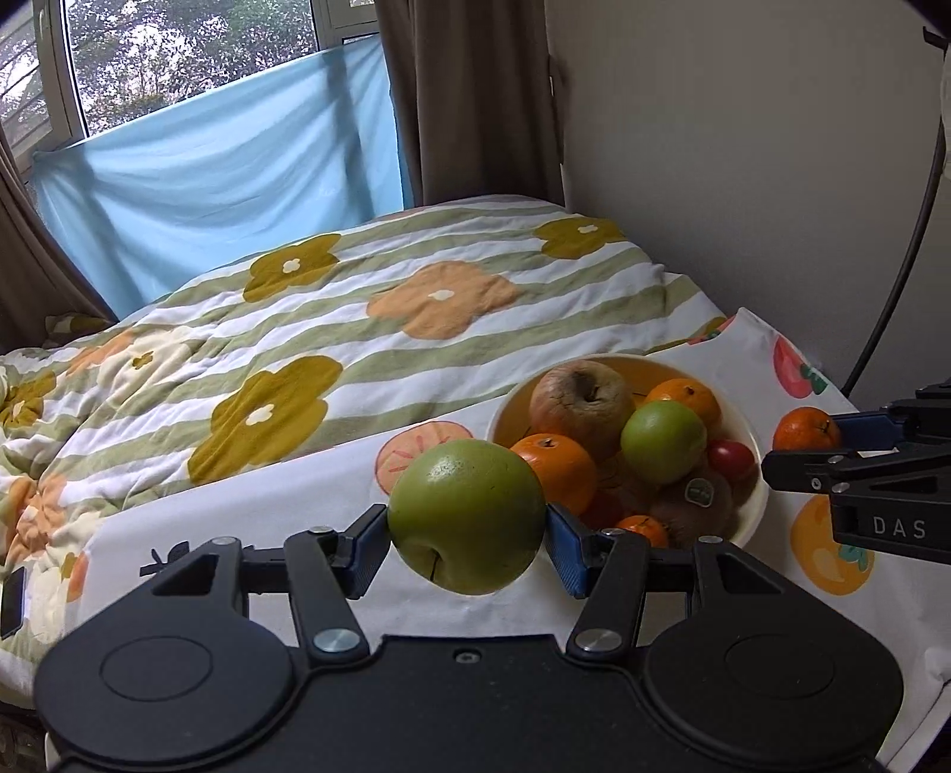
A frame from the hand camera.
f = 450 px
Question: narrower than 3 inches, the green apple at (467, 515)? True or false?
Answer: True.

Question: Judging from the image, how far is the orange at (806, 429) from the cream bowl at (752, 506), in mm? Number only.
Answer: 103

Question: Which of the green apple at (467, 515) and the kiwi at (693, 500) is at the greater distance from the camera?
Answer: kiwi

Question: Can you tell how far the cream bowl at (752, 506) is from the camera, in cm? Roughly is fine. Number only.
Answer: 24

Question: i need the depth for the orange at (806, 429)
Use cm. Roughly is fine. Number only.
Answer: 16

